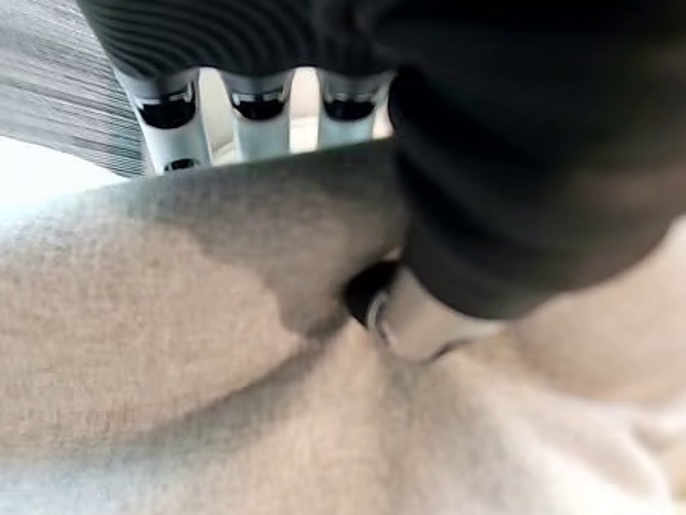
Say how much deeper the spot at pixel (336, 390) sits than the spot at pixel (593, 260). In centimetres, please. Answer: 4.5 centimetres
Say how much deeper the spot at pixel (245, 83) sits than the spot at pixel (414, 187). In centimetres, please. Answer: 3.8 centimetres
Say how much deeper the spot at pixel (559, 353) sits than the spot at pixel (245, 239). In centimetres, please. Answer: 2.1 centimetres
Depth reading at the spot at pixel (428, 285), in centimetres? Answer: 8.1 centimetres
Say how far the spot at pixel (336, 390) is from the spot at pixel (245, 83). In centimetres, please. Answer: 7.1 centimetres
